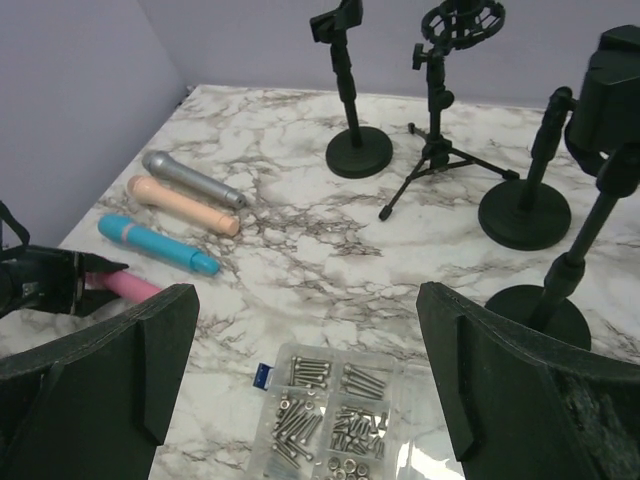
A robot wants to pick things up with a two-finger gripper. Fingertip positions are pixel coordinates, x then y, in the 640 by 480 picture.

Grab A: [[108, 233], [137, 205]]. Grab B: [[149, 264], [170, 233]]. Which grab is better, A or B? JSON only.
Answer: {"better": "B", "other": "finger_hits_object"}

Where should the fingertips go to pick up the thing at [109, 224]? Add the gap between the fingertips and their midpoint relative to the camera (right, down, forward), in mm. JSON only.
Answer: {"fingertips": [[140, 266], [166, 226]], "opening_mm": 78, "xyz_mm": [-267, 6, 618]}

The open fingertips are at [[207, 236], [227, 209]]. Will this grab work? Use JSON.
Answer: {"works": false, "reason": "off_balance"}

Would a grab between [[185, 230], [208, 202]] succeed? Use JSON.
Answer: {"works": true}

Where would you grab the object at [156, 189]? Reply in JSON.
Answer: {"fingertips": [[171, 223], [193, 197]]}

